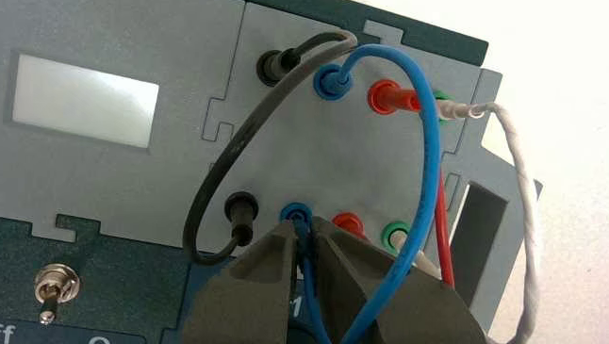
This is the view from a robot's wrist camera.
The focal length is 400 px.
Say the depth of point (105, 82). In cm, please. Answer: 14
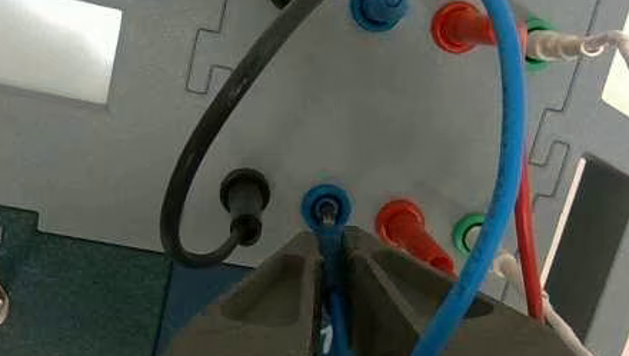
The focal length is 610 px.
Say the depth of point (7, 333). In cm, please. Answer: 17
